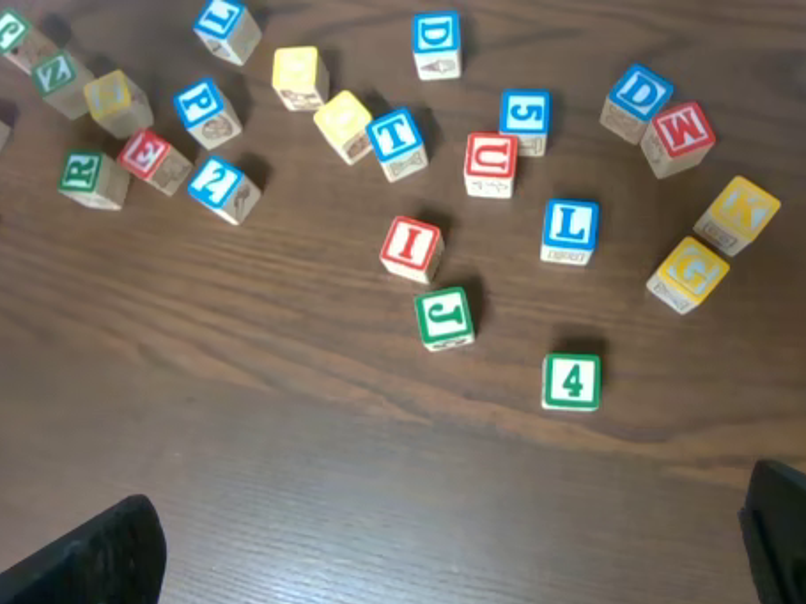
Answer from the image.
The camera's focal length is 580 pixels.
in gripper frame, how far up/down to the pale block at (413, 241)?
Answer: 1.3 inches down.
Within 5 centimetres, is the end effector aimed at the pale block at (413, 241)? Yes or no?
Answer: yes
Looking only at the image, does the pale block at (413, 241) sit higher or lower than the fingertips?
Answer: Higher.
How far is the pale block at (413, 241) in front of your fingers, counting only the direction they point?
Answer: 10.5 inches forward.
